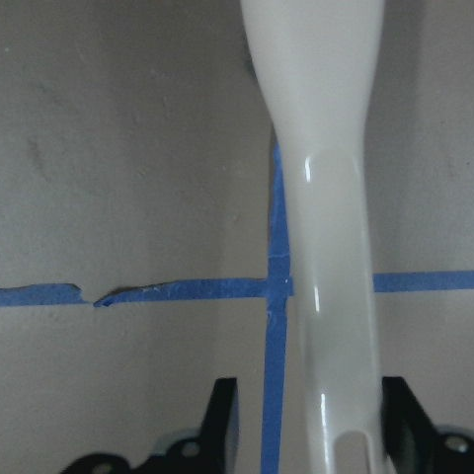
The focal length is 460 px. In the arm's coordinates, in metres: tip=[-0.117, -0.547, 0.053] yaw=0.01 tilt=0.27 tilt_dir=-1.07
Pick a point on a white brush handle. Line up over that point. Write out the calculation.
White brush handle: at (314, 48)
Spot straight below the gripper: (310, 405)
Gap right in the image ~ -0.001 m
Gap up in the image ~ 0.115 m
Image right, in the arm's axes = (cos(yaw), sin(yaw)) = (cos(0.01), sin(0.01)) = (1.000, 0.010)
Image up, in the arm's axes = (-sin(yaw), cos(yaw)) = (-0.010, 1.000)
Move = gap right * image right + gap up * image up = -0.001 * (1.000, 0.010) + 0.115 * (-0.010, 1.000) = (-0.002, 0.115) m
New position = tip + move = (-0.117, -0.547) + (-0.002, 0.115) = (-0.119, -0.432) m
Length of the move = sqrt((-0.002)**2 + 0.115**2) = 0.115 m
Lined up before moving (within 0.02 m)? 0.115 >= 0.02, so no
